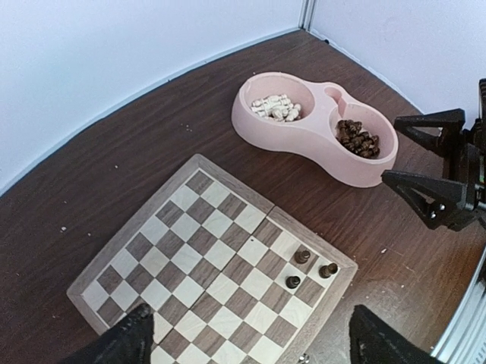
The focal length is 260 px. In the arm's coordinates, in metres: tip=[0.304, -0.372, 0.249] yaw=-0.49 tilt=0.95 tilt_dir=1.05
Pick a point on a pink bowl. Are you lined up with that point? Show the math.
Pink bowl: at (292, 146)
Spot straight below the gripper: (243, 323)
Error right in the picture ≈ 0.074 m
Error up in the picture ≈ 0.265 m
Picture right, in the arm's axes = (cos(yaw), sin(yaw)) = (cos(-0.49), sin(-0.49)) = (0.882, -0.471)
Picture up, in the arm's axes = (-sin(yaw), cos(yaw)) = (0.471, 0.882)
Move = error right * picture right + error up * picture up = 0.074 * (0.882, -0.471) + 0.265 * (0.471, 0.882) = (0.190, 0.199) m
Goal = tip + move = (0.304, -0.372) + (0.190, 0.199) = (0.494, -0.173) m
Distance to move = sqrt(0.190^2 + 0.199^2) = 0.275 m
Lined up (within 0.02 m)? 0.275 >= 0.02, so no
